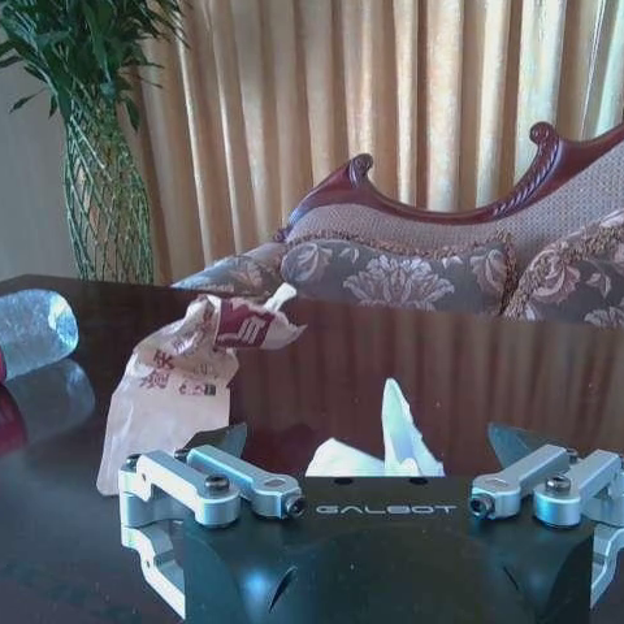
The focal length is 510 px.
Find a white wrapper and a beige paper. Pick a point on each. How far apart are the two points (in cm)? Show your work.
White wrapper: pixel (401, 438), depth ≈ 23.6 cm
Beige paper: pixel (182, 371), depth ≈ 33.0 cm
Gap in the image plane ≈ 13.3 cm
Depth gap = 33.0 - 23.6 = 9.4 cm
Distance = √(gap in the image plane² + depth gap²) = √(13.3² + 9.4²) = 16.3 cm
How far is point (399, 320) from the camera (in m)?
0.489
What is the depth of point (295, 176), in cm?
240.4
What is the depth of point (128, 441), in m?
0.285
